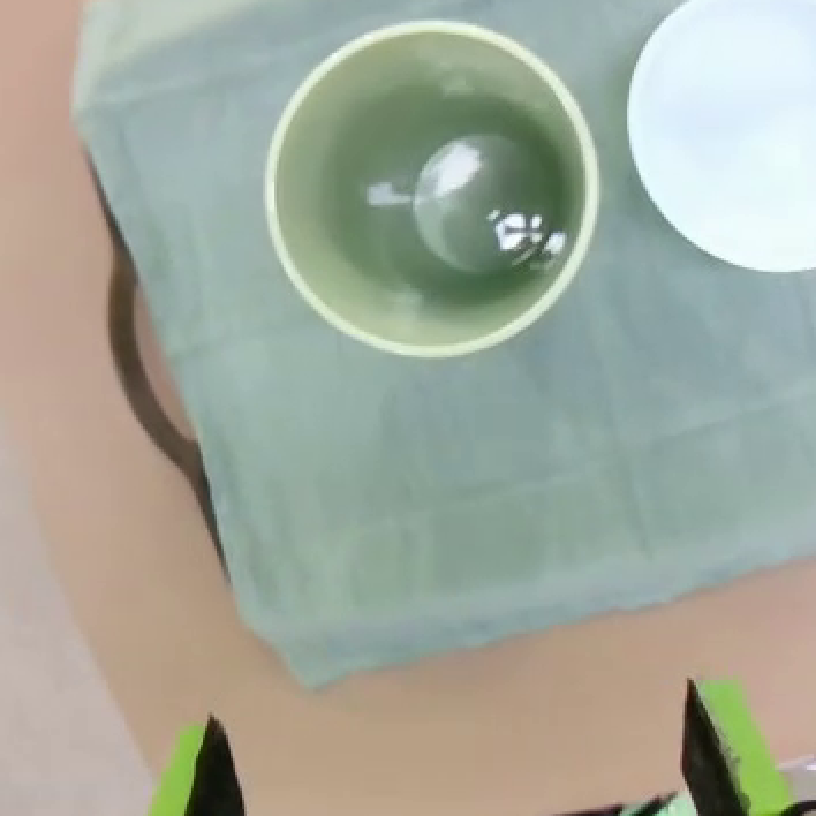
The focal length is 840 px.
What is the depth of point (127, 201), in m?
0.374
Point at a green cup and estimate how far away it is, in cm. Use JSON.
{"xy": [434, 178], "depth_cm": 36.2}
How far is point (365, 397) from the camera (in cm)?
39.0
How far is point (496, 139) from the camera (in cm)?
35.3
